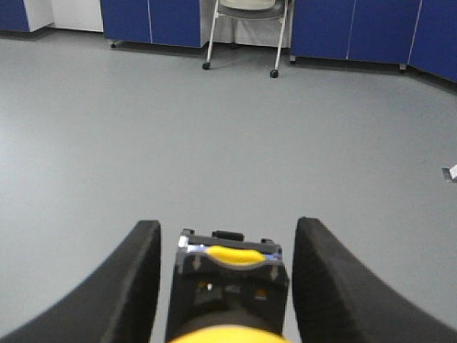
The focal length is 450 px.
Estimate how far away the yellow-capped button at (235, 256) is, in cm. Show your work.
Physical size ≈ 1.5 cm
Edge pixels: (207, 253), (264, 260)
Apparent size = √((264 − 207)² + (260 − 253)²) = 57 px
Depth = focal length × physical size / apparent size = 450 × 1.5 / 57 = 11.8 cm
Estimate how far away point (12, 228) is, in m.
1.676
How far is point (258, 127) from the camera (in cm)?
240.2
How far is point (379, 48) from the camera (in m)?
3.056
